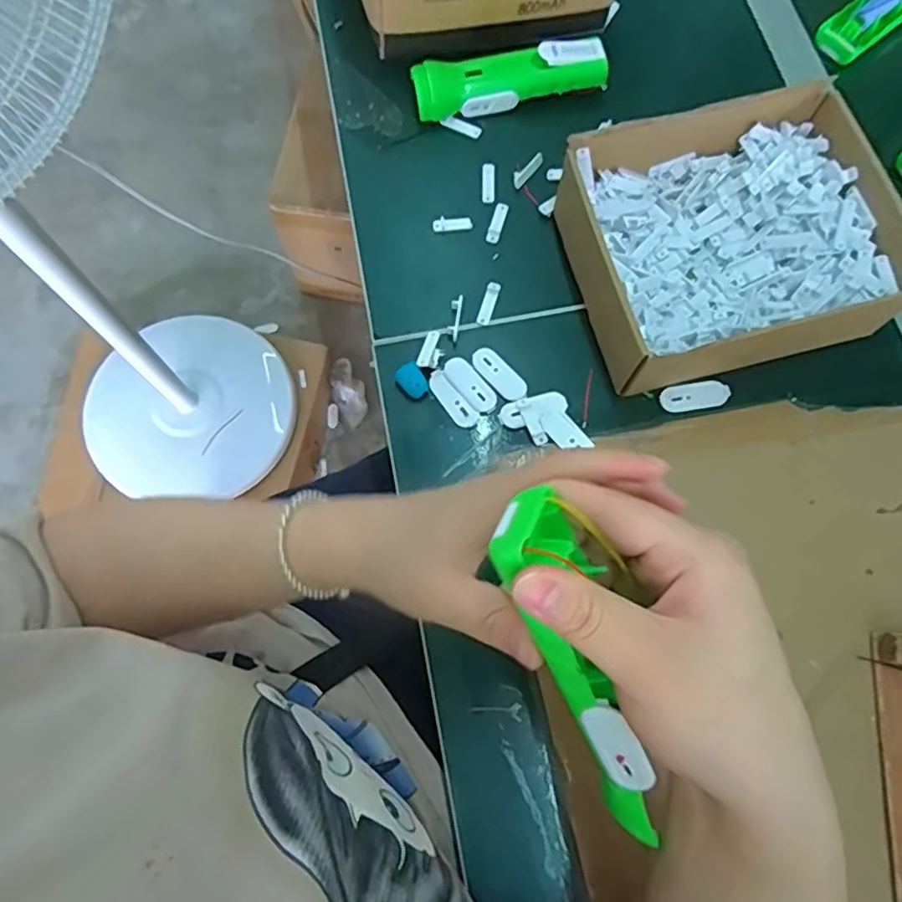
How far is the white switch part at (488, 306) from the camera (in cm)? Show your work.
Endpoints: (495, 282), (482, 325)
Actual size ≈ 3.5 cm
Apparent size = √((495 − 482)² + (325 − 282)²) = 45 px
Focal length ≈ 620 px
Depth = focal length × actual size ÷ apparent size = 620 × 3.5 ÷ 45 = 48.2 cm
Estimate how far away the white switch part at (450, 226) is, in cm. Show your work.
Endpoints: (432, 226), (472, 222)
Actual size ≈ 3.3 cm
Apparent size = √((472 − 432)² + (226 − 222)²) = 40 px
Depth = focal length × actual size ÷ apparent size = 620 × 3.3 ÷ 40 = 51.1 cm
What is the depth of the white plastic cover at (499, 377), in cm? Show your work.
Endpoints: (475, 351), (522, 398)
Actual size ≈ 5.0 cm
Apparent size = √((522 − 475)² + (398 − 351)²) = 66 px
Depth = focal length × actual size ÷ apparent size = 620 × 5.0 ÷ 66 = 47.0 cm
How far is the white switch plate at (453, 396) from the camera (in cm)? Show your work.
Endpoints: (430, 374), (474, 426)
Actual size ≈ 5.0 cm
Apparent size = √((474 − 430)² + (426 − 374)²) = 68 px
Depth = focal length × actual size ÷ apparent size = 620 × 5.0 ÷ 68 = 45.6 cm
